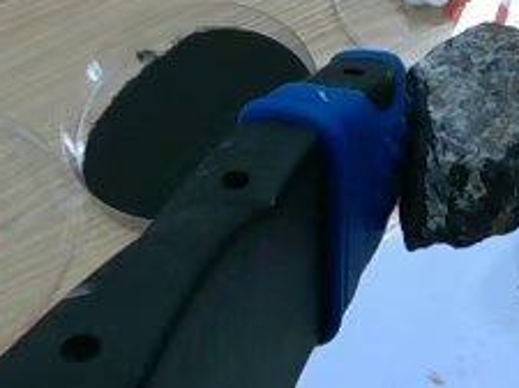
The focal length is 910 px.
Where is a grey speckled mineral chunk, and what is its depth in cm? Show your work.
Location: (497, 91)
Edge pixels: (483, 238), (497, 26)
Apparent span = sqrt((497 - 483)^2 + (238 - 26)^2) = 212 px
Physical span: about 3.4 cm
Depth = focal length * physical span / apparent span = 910 * 3.4 / 212 = 14.6 cm
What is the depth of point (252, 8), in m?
0.333
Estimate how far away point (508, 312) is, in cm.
26.3
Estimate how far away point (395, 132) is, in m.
0.135
